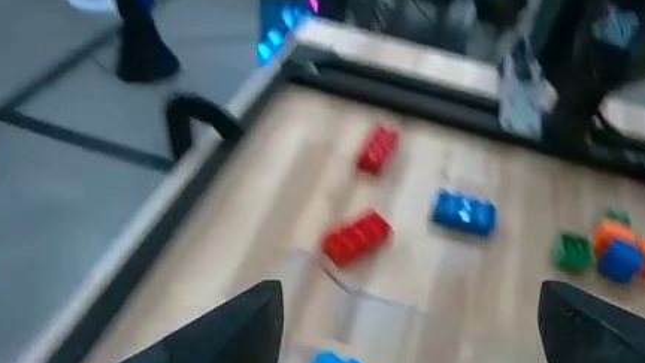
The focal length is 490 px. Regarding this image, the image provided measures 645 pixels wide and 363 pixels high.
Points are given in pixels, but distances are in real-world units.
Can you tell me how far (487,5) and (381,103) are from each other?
230.1cm

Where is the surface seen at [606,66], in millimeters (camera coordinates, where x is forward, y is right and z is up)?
(491, 300, 122)

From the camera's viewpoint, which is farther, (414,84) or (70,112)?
(70,112)

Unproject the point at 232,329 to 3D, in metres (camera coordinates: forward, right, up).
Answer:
(0.078, -0.015, -0.024)

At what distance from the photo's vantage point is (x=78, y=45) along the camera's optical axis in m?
2.343

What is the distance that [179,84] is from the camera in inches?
85.55

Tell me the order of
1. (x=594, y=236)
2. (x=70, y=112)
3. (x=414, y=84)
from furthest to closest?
(x=70, y=112), (x=414, y=84), (x=594, y=236)

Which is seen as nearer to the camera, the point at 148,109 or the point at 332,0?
the point at 332,0

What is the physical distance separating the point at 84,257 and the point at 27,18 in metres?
1.555

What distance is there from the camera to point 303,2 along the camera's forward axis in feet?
5.658

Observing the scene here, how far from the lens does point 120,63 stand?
2.163 metres

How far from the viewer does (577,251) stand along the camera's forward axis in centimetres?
45.4

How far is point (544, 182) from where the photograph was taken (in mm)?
557

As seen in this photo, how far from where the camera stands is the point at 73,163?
1.774m

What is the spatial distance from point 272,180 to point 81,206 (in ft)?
4.303

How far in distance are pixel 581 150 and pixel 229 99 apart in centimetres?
171.5

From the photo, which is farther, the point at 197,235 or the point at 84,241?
the point at 84,241

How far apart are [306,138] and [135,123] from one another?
1553mm

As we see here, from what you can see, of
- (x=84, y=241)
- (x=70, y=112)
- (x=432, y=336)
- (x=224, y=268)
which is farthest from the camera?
(x=70, y=112)

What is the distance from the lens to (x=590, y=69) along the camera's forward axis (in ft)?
1.673

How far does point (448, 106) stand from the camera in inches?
24.69

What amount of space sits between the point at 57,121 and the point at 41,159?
0.706 feet

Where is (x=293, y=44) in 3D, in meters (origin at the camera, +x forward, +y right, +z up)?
(0.710, -0.039, 0.193)
